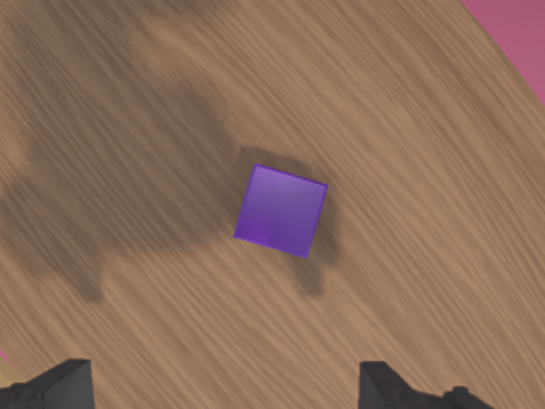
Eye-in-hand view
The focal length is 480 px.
### Estimate how far point (33, 134) lies from the block at (280, 211) in the physical scene. Use a full sentence.
The 3D distance between the block at (280, 211) and point (33, 134) comes to 142mm.

### Say which is more distant from the camera: point (100, 40) or the block at (280, 211). Use a full sentence.
In this photo, of point (100, 40) and the block at (280, 211), the more distant one is point (100, 40).

### What depth would a depth sensor at the camera report for point (33, 134)? Use a full sentence.
The scene depth at point (33, 134) is 238mm.

